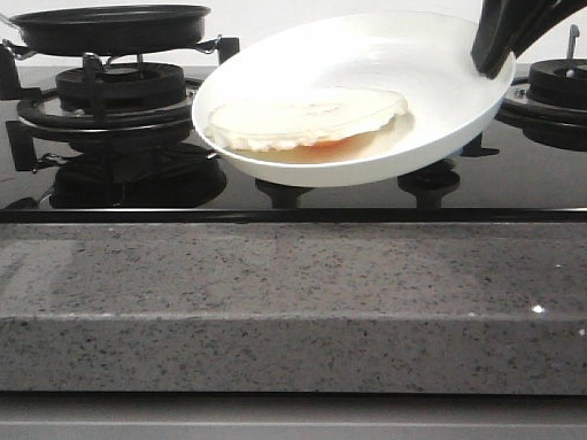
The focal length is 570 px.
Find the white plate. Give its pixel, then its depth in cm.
(356, 97), 55.1 cm
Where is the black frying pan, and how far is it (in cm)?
(86, 30), 43.0 cm
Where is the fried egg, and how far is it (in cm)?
(352, 121), 26.7 cm
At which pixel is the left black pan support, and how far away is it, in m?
(47, 123), 0.457 m
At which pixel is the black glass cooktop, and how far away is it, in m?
(506, 182), 0.488 m
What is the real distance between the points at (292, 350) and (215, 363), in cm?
3.4
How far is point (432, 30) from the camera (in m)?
0.38
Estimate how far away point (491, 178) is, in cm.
49.0
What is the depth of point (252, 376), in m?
0.24
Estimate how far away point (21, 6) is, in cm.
77.0
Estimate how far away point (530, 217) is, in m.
0.31
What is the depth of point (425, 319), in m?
0.23
